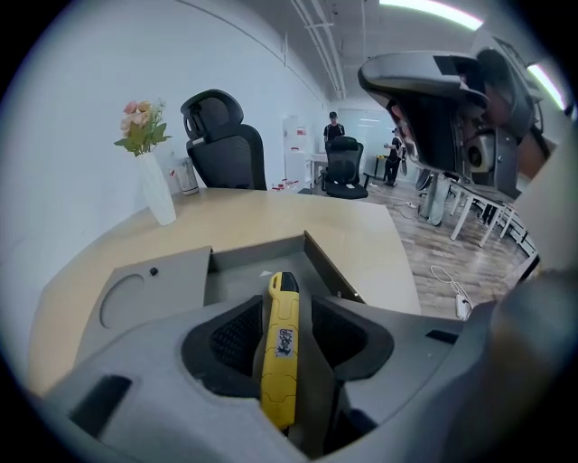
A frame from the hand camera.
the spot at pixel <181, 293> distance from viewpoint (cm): 10.5
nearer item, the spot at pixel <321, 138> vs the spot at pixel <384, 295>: spot at pixel <384, 295>
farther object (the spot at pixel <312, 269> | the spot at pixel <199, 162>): spot at pixel <199, 162>
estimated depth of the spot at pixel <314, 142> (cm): 271.3
